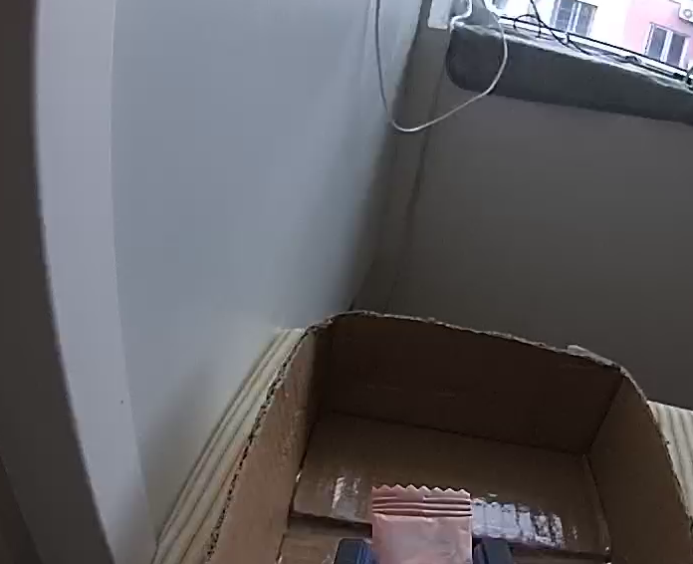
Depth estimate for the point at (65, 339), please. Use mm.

154 mm

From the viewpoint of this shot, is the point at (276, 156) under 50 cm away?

Yep

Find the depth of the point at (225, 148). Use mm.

262 mm

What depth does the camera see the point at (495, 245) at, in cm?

78.2 cm

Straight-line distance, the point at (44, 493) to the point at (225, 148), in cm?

15.7 cm

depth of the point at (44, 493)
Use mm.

184 mm

